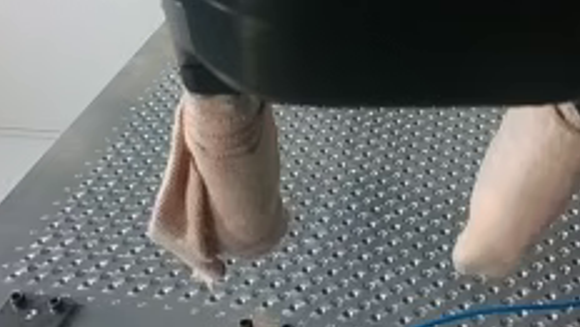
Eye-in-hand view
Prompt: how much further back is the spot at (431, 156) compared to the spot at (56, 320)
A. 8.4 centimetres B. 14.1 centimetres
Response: B.

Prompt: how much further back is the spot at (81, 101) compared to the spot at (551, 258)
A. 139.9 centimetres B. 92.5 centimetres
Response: A.

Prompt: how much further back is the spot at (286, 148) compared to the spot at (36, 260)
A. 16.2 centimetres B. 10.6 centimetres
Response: B.

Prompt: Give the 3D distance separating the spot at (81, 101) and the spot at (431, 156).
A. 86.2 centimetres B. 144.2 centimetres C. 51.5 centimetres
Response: B.

